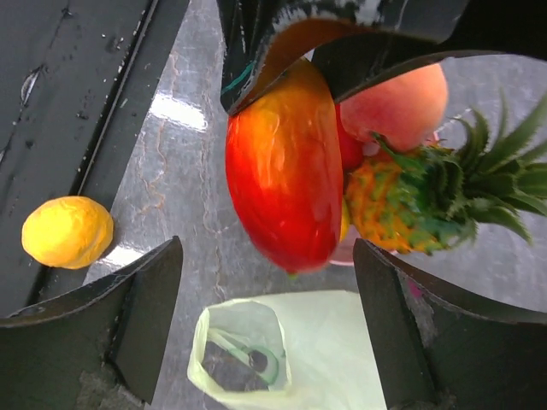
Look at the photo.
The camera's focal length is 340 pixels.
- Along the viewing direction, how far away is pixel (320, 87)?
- 0.145 m
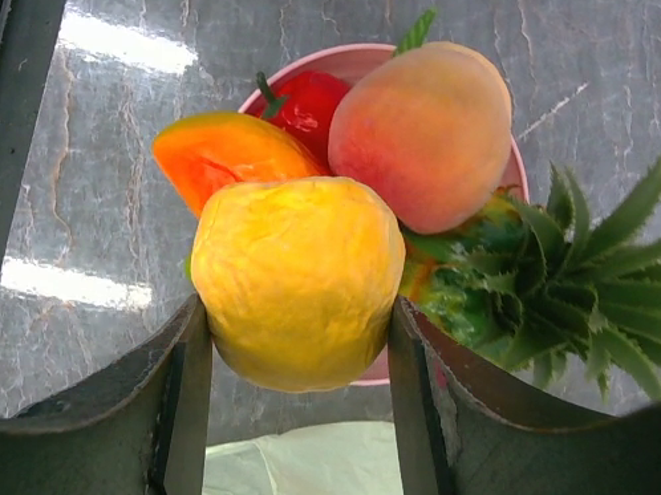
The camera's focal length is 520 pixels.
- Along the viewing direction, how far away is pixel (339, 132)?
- 0.205 m
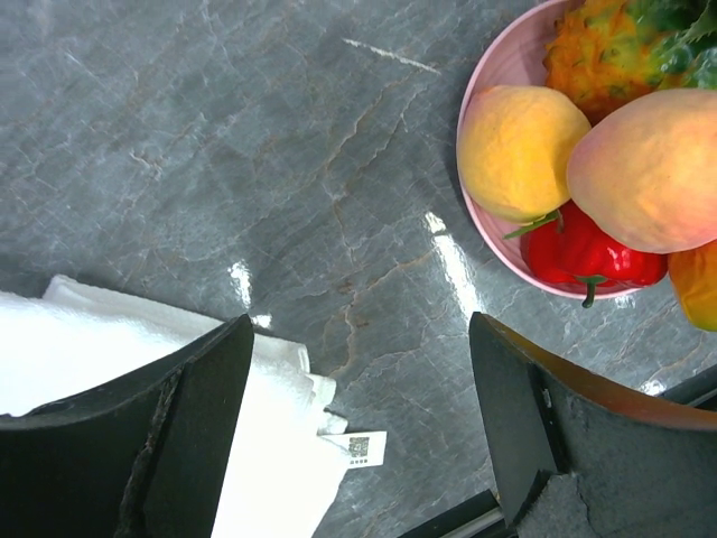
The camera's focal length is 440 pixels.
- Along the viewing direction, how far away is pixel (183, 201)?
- 0.276 m
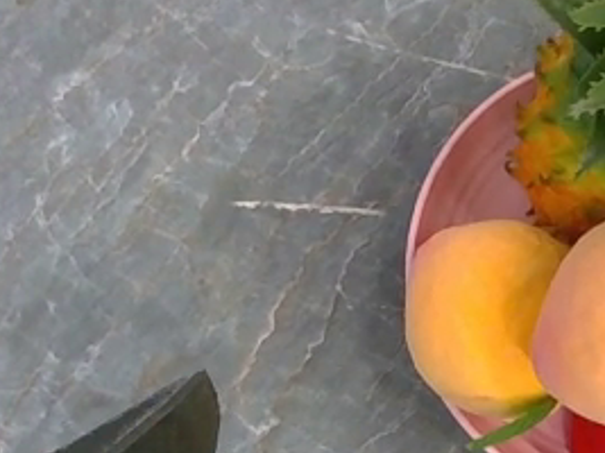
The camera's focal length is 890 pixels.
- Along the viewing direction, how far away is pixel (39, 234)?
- 0.419 m
